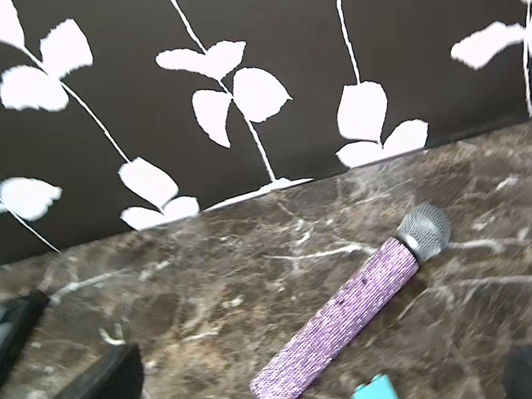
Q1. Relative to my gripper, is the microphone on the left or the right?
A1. right

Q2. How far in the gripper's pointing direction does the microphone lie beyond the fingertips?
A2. 6.8 in

